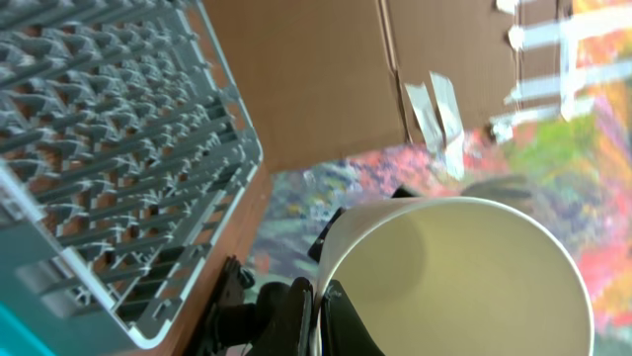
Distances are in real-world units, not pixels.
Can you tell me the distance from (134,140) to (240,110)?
0.257 metres

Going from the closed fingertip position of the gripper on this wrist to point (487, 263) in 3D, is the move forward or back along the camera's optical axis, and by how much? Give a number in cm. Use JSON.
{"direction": "forward", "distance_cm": 2.7}

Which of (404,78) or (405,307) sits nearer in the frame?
(405,307)

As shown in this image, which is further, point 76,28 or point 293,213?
point 293,213

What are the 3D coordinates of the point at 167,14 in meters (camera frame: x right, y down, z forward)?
(-0.264, -0.291, 0.563)

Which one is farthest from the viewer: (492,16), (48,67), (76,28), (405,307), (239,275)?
(492,16)

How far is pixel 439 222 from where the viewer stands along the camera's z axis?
127mm

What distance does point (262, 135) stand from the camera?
948mm

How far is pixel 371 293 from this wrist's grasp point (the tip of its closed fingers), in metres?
0.055

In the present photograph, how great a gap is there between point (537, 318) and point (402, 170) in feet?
3.088

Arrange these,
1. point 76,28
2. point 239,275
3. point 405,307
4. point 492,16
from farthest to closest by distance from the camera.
1. point 492,16
2. point 239,275
3. point 76,28
4. point 405,307

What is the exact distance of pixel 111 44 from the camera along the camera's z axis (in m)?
0.454

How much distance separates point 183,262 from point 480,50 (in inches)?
35.20

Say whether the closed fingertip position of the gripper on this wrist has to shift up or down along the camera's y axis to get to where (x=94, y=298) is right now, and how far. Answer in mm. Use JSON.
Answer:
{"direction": "down", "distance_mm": 68}

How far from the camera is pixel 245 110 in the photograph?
2.221 ft

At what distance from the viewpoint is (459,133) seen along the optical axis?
97.2 centimetres

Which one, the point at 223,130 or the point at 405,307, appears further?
the point at 223,130

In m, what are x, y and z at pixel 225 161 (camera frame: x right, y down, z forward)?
(-0.185, -0.035, 0.653)

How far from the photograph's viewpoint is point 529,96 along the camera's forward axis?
36.43 inches

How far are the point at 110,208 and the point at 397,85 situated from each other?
76.3cm

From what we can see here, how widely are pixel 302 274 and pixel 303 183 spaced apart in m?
0.349

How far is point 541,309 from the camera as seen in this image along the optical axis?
111 mm

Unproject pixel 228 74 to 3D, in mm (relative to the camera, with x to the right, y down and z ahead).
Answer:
(-177, -209, 641)

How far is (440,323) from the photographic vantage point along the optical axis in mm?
129

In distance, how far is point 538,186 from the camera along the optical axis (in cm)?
105.3

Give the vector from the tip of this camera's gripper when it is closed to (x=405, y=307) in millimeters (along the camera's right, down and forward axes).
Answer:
(39, 21, 43)

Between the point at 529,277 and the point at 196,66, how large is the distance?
626 millimetres
